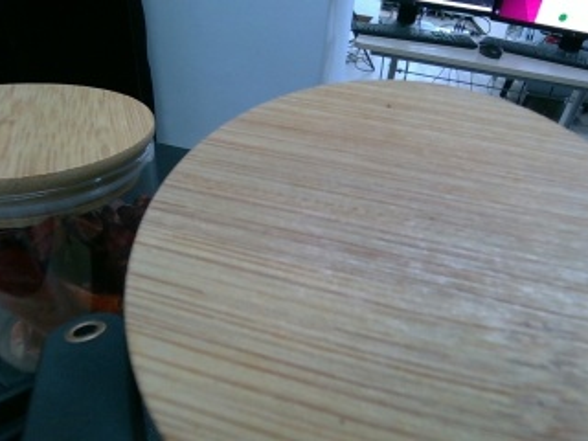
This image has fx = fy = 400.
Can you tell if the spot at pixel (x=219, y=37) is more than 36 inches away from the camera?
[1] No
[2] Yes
2
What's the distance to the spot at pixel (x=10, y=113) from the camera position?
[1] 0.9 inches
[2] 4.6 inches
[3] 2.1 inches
2
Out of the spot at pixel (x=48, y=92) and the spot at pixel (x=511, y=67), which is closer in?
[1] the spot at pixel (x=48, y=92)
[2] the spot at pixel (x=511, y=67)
1
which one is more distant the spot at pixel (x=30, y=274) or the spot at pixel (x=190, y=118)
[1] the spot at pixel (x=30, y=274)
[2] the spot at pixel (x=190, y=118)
2
